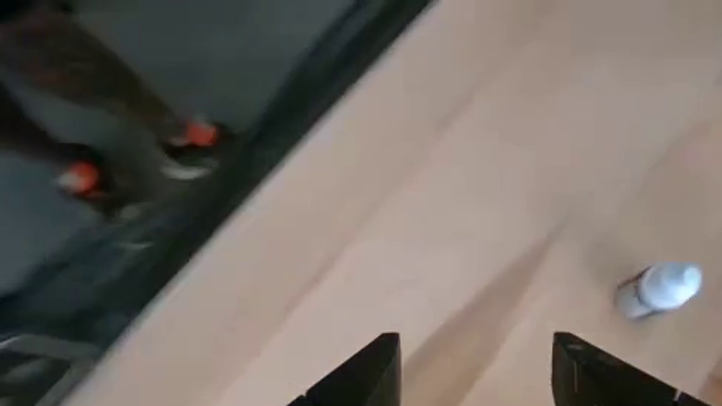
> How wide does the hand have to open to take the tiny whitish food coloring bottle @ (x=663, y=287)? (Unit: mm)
About 19 mm
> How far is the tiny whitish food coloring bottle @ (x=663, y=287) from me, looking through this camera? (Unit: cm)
About 17.8 cm
